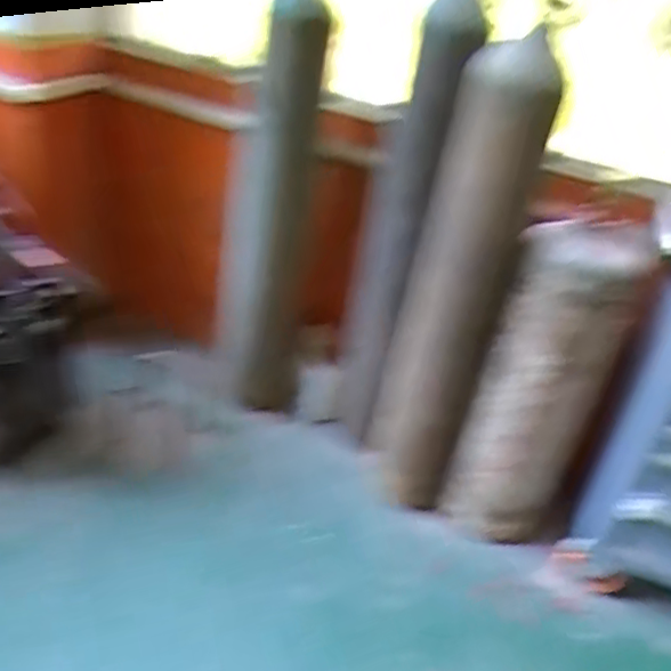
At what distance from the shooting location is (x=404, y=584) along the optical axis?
1836 mm

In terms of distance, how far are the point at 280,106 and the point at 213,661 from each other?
4.303 ft

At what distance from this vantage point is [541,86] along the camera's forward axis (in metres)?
1.536

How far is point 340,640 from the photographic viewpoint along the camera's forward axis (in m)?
1.727

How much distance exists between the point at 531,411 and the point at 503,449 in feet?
0.455

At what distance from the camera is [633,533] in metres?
1.751

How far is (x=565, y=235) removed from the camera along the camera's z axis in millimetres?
1581

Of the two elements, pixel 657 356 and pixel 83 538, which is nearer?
pixel 657 356

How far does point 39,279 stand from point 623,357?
139.2 cm

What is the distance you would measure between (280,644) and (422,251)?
3.468 ft

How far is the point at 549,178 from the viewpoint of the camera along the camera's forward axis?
63.84 inches

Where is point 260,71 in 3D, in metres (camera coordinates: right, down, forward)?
(-0.159, -0.563, 1.522)

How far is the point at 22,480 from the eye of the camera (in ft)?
6.195

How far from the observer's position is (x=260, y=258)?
2.287m

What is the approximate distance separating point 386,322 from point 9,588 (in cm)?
120.6

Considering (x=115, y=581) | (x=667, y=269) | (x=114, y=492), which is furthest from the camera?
(x=114, y=492)

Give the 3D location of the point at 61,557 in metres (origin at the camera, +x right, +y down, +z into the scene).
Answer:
(-0.671, 0.543, 1.747)

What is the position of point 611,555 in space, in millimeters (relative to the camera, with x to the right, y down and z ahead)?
(702, 560, 1820)

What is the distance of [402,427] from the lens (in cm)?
206.7

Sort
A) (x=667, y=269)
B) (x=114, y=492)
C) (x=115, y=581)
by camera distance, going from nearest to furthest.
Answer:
1. (x=667, y=269)
2. (x=115, y=581)
3. (x=114, y=492)

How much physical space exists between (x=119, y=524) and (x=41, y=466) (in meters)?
0.401

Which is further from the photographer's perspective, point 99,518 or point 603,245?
point 99,518

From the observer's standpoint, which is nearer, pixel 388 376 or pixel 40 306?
pixel 40 306
